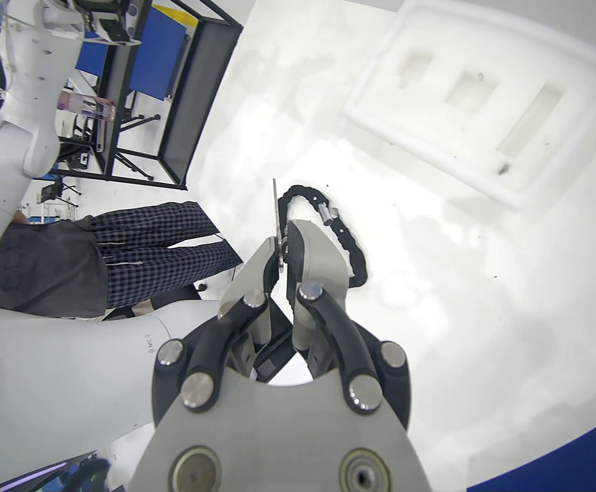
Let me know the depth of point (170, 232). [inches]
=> About 36.4in.
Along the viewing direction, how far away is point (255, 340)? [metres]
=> About 0.086m.
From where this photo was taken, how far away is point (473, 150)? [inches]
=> About 11.2in.
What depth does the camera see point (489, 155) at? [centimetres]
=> About 27.5cm.
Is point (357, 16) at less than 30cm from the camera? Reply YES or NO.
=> NO.
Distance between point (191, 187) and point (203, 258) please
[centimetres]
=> About 35.9cm.
